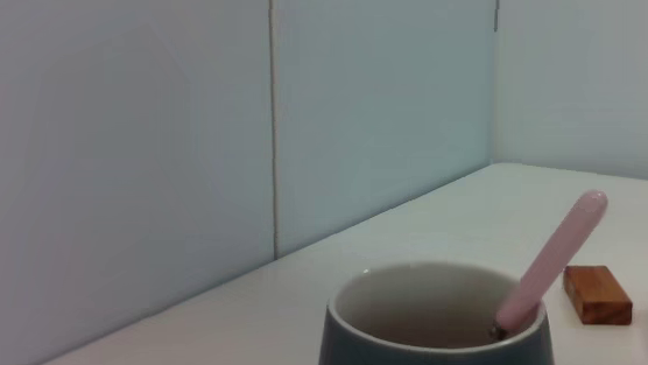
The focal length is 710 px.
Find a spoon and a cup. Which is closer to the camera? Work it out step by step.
Spoon: pixel (554, 259), depth ≈ 25.5 cm
Cup: pixel (436, 359), depth ≈ 22.0 cm
Depths: 22.0 < 25.5
Closer to the camera: cup
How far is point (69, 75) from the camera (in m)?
0.382
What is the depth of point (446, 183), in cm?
77.9
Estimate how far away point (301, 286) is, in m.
0.495
